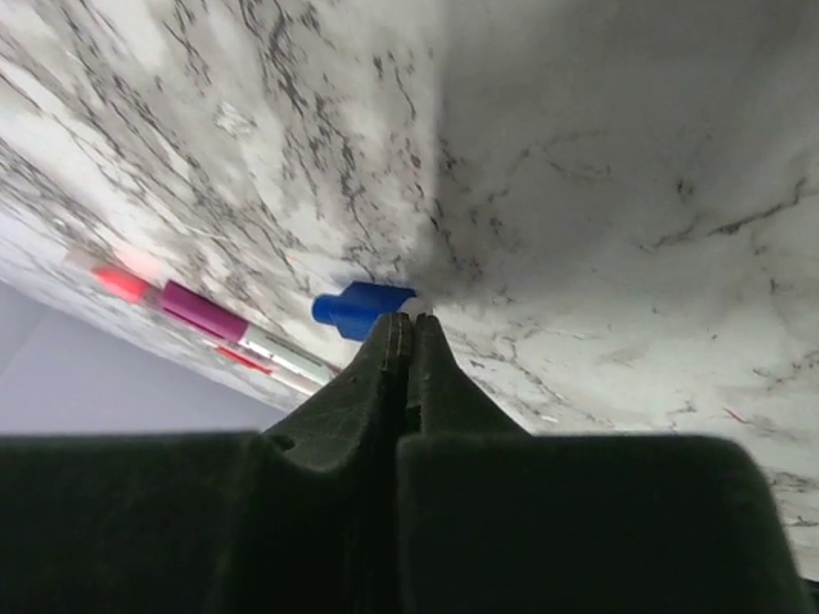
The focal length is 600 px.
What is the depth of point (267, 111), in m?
0.106
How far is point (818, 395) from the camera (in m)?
0.119
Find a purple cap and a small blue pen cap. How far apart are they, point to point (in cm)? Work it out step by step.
Purple cap: pixel (196, 311), depth ≈ 27.5 cm
Small blue pen cap: pixel (352, 311), depth ≈ 16.2 cm
Gap in the image plane ≈ 8.8 cm
Depth gap = 27.5 - 16.2 = 11.3 cm
Distance = √(gap in the image plane² + depth gap²) = √(8.8² + 11.3²) = 14.3 cm
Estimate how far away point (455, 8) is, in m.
0.069
